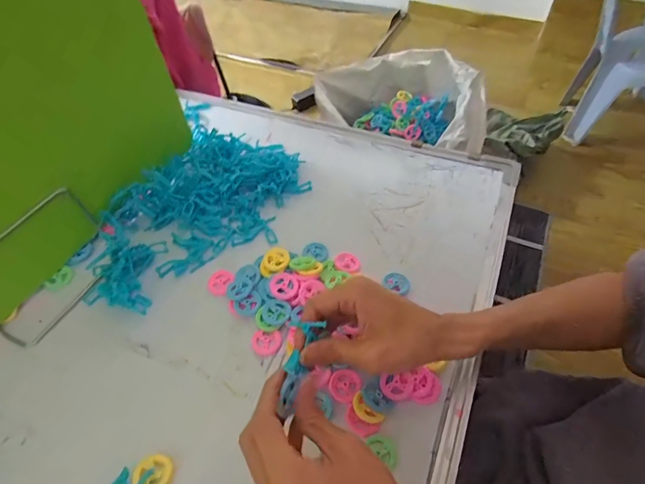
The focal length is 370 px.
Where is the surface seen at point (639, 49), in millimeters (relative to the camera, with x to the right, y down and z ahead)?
(994, -605, 1178)

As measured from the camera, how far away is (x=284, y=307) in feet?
1.272

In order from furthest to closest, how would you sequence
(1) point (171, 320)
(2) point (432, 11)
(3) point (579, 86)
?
(2) point (432, 11) → (3) point (579, 86) → (1) point (171, 320)

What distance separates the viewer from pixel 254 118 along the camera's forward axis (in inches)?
24.30

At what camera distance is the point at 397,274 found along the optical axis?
0.407 m

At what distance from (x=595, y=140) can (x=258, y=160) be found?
1.312 meters

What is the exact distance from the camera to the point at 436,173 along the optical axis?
0.520m

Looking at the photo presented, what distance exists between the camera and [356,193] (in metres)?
0.504

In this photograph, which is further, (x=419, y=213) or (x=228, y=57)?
(x=228, y=57)

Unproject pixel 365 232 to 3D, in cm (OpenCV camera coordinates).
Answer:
(5.3, -1.2, 46.5)

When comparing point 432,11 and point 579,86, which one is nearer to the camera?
point 579,86

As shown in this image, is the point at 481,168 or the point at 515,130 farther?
the point at 515,130

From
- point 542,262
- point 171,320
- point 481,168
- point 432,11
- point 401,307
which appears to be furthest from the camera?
point 432,11

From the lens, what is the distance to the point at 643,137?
131.0cm

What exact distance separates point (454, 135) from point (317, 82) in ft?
0.911

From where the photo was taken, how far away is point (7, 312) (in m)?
0.492

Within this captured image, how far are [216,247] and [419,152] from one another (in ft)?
1.031

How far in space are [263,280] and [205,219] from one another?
123 mm

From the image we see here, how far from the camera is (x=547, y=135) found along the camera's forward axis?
1.127m

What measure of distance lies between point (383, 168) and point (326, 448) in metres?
0.384

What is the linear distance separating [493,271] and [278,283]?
235 millimetres

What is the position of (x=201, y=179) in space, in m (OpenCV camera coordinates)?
(-0.164, -0.084, 0.507)

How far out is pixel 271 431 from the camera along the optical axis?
0.231 m
